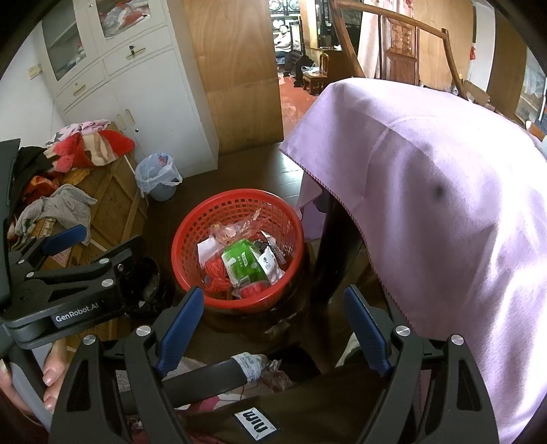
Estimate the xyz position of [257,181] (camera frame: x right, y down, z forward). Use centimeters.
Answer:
(-10.2, -31.2, 124.7)

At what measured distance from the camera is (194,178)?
51.07 inches

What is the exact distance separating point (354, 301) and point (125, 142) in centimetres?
110.6

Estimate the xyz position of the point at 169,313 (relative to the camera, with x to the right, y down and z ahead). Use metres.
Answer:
(-0.046, 0.035, 0.079)

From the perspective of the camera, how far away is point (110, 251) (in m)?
0.11

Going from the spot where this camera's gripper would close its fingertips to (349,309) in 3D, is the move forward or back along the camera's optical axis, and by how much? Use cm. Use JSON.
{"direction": "back", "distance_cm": 3.0}

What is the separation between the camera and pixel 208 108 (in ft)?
4.08

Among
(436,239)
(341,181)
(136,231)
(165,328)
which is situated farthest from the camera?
(136,231)

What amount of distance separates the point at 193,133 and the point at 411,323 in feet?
4.26

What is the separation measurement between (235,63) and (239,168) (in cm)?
76.0

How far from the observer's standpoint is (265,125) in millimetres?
1494

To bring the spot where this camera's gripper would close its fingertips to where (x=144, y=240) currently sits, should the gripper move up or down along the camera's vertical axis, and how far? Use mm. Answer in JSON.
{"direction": "up", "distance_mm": 30}

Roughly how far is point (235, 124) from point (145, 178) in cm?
77.6

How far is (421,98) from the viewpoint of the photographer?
15.1 cm

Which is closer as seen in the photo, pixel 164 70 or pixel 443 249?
pixel 443 249

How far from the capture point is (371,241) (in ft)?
0.48

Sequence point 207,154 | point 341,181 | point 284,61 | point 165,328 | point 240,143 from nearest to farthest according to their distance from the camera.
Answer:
1. point 165,328
2. point 341,181
3. point 207,154
4. point 240,143
5. point 284,61

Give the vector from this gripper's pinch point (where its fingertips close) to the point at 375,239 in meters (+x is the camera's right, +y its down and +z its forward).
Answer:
(0.073, -0.032, 0.012)

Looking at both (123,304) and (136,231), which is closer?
(123,304)

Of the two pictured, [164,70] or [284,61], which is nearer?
[164,70]

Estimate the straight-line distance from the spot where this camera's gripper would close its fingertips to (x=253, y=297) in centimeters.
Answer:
14.4

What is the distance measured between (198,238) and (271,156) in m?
1.17

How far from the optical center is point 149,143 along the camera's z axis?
101.7cm

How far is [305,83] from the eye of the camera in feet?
8.47

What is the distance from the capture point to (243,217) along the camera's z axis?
0.40 metres

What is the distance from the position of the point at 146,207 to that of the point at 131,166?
0.28 meters

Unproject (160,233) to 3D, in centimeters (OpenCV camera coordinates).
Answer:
(-63.6, 0.6, 105.0)
